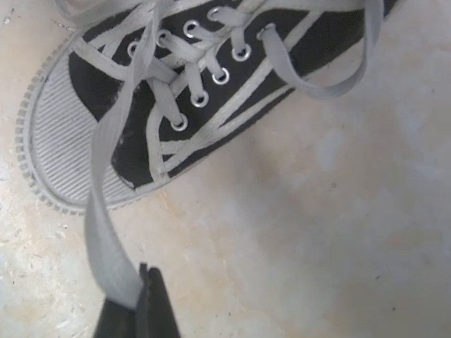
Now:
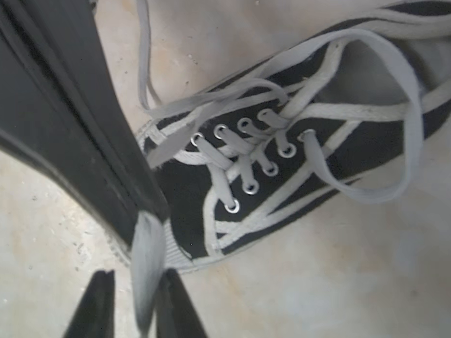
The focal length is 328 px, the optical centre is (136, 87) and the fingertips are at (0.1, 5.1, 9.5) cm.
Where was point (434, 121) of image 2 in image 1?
[381, 13]
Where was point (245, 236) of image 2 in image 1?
[193, 154]
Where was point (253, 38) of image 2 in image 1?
out of view
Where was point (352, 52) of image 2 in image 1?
out of view
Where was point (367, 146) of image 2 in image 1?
[322, 41]
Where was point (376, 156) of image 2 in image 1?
[327, 53]
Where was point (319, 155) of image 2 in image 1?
[282, 50]
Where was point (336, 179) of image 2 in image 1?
[298, 76]
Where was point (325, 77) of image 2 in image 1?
out of view
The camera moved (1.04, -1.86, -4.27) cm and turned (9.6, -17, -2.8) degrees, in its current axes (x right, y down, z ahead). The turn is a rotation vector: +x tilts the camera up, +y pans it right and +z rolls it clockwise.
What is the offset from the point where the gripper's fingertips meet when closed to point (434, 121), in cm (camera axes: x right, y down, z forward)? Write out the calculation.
Match in image 1: (381, 13)
Lens distortion: small
Corrected for the turn = (381, 13) rotated by (-9.6, 17, 2.8) degrees = (576, 73)
Shift in x = 576 - 434 = 142 px
Pixels from centre = 576 - 136 = 440 px
Depth = (focal length * move right - pixels from centre * move ahead) / shift = (328 * 1.04 - 440 * (-4.27)) / 142 = (341.12 - (-1878.8)) / 142 = 2219.92 / 142 = 15.6 cm
Right of the camera = (x - centre x) * depth / focal length = (434 - 136) * 15.6 / 328 = 14.2 cm
Down from the camera = (y - centre y) * depth / focal length = (121 - 87) * 15.6 / 328 = 1.6 cm
Offset = (right, down, depth) - fingertips = (14.2, 1.6, 15.6) - (0.1, 5.1, 9.5) = (14.1, -3.5, 6.1) cm
Between the fingers? no
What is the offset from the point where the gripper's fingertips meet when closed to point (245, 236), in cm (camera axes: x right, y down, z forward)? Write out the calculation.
Match in image 1: (193, 154)
Lens distortion: small
Corrected for the turn = (193, 154) rotated by (-9.6, 17, 2.8) degrees = (303, 231)
Shift in x = 303 - 245 = 58 px
Pixels from centre = 303 - 136 = 167 px
Depth = (focal length * move right - pixels from centre * move ahead) / shift = (328 * 1.04 - 167 * (-4.27)) / 58 = (341.12 - (-713.09)) / 58 = 1054.21 / 58 = 18.2 cm
Right of the camera ~ 6.0 cm
Down from the camera ~ 7.6 cm
Offset = (right, down, depth) - fingertips = (6.0, 7.6, 18.2) - (0.1, 5.1, 9.5) = (5.9, 2.5, 8.7) cm
Between the fingers? no
